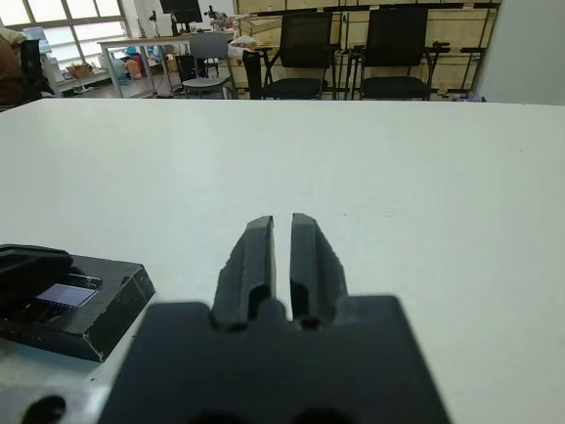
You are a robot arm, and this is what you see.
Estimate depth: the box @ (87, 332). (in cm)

approx. 14.8 centimetres

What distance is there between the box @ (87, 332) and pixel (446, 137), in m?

approx. 0.467 metres

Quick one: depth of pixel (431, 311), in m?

approx. 0.173 metres

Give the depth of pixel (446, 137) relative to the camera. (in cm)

approx. 42.3 centimetres

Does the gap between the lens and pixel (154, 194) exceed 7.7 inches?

yes

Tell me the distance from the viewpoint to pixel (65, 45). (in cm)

approx. 353.3 centimetres

